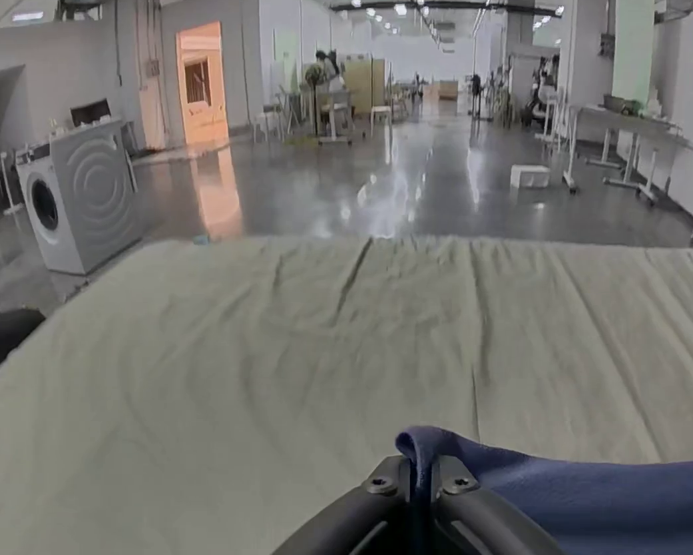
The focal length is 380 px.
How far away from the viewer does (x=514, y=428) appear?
38.3cm

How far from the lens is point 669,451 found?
11.63 inches

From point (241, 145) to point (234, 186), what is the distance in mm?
2454

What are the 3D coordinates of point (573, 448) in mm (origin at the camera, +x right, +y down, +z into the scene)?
(247, 192, 341)

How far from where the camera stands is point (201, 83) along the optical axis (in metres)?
6.47

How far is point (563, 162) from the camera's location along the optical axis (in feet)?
12.24

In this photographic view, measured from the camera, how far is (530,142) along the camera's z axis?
4.79 metres

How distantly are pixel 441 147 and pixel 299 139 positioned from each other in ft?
7.26

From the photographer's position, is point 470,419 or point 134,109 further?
point 134,109

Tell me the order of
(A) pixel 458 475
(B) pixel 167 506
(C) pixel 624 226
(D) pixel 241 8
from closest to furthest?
(A) pixel 458 475 < (B) pixel 167 506 < (C) pixel 624 226 < (D) pixel 241 8

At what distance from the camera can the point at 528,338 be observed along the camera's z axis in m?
0.52

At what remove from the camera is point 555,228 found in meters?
2.12

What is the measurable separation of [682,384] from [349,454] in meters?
0.47

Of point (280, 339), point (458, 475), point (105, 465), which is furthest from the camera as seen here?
point (280, 339)

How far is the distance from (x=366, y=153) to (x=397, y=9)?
3.84 meters

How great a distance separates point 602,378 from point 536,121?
6.96m

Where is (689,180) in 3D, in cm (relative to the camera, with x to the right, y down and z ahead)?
(271.6, -85.5, 213.5)

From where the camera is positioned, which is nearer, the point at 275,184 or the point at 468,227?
the point at 468,227

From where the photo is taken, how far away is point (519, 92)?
19.015 ft

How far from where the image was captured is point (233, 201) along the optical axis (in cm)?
327.3

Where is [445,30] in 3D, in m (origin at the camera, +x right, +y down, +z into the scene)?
(1.590, -4.562, 5.861)

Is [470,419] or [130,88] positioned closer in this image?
[470,419]

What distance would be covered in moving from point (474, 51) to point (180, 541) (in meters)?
7.48
